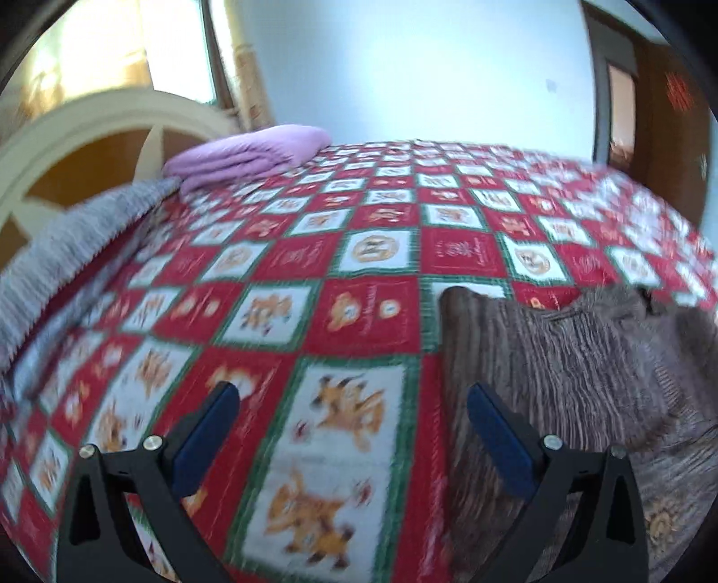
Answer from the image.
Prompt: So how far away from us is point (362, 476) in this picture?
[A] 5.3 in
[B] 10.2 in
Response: [A] 5.3 in

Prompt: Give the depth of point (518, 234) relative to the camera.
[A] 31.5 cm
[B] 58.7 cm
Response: [A] 31.5 cm

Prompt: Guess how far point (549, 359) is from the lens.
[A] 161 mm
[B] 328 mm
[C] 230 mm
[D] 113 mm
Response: [A] 161 mm

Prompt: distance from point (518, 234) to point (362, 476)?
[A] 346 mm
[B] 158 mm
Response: [A] 346 mm

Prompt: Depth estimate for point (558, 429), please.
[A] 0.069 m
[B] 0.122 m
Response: [B] 0.122 m

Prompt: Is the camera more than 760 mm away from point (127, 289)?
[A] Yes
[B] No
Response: [B] No

